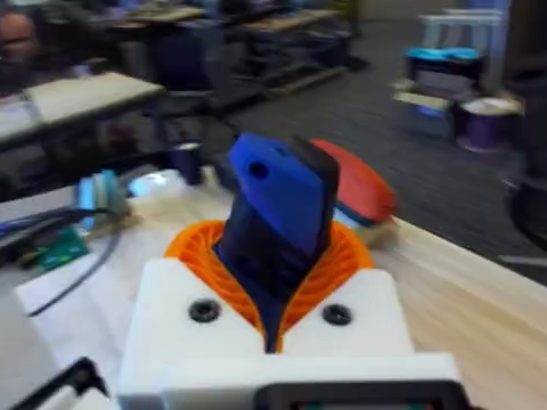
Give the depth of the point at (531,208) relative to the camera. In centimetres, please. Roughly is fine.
143 cm
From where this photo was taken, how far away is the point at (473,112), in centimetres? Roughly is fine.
297 cm
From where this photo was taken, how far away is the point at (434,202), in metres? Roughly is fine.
2.54 m
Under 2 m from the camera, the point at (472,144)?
No
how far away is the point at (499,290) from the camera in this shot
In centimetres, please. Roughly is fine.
64 cm
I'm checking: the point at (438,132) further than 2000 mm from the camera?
Yes
